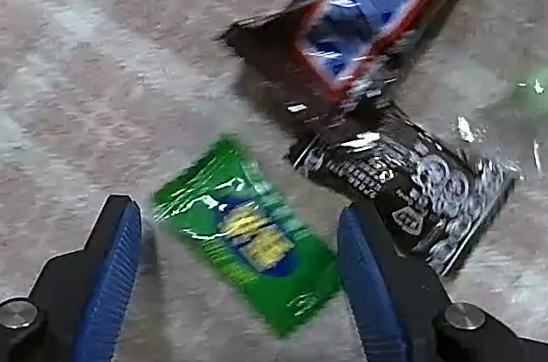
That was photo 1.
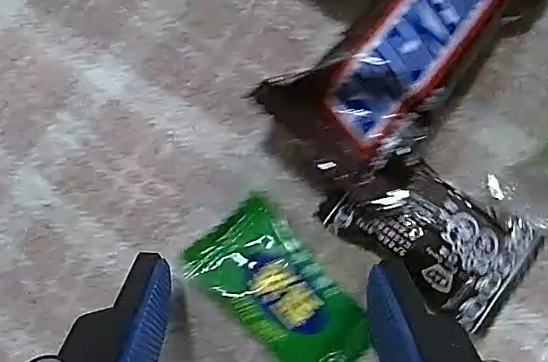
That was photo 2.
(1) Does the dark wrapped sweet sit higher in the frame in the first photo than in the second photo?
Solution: yes
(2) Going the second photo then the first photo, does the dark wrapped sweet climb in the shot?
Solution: yes
